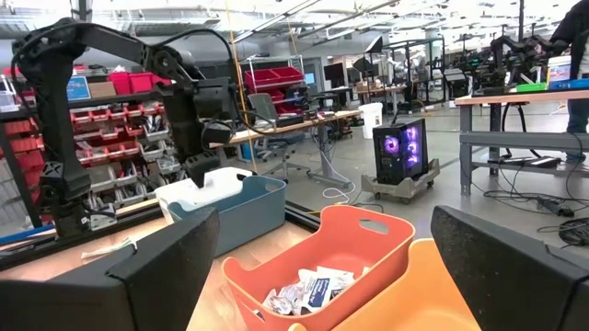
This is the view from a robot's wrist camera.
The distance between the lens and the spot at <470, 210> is 2.1 m.
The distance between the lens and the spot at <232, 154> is 3.9 m.
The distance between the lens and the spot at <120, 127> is 1.9 m.
